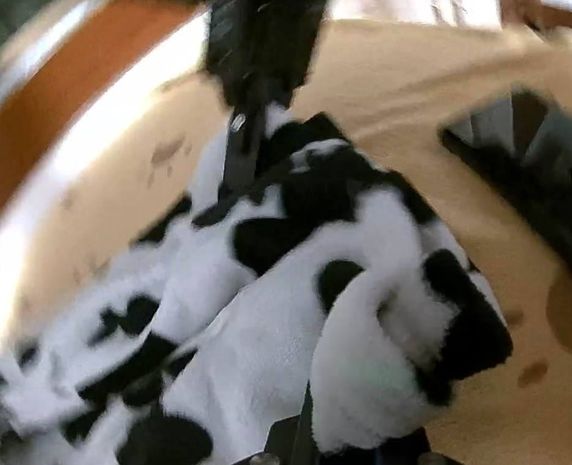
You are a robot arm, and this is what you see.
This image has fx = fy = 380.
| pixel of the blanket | (x=415, y=109) |
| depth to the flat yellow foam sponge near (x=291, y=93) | No flat yellow foam sponge in view. |
